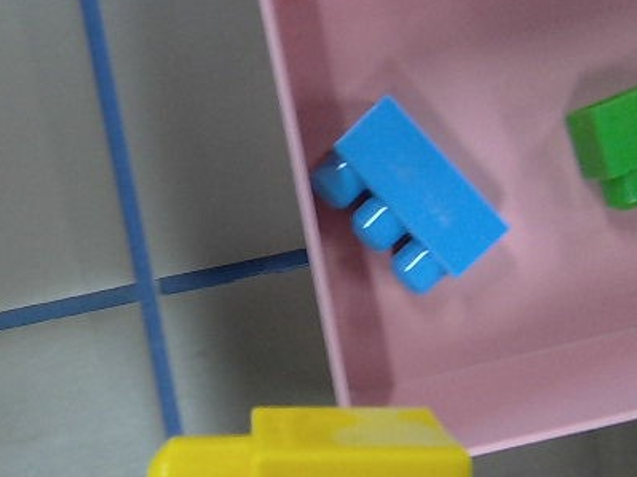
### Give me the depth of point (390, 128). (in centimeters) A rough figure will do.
38 cm.

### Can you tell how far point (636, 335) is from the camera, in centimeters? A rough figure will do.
43 cm.

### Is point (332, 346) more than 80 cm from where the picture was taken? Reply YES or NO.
NO.

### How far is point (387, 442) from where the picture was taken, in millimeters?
131 mm.

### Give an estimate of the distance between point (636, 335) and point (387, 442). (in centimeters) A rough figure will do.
34 cm.

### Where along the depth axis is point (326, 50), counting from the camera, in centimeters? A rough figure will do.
41 cm.

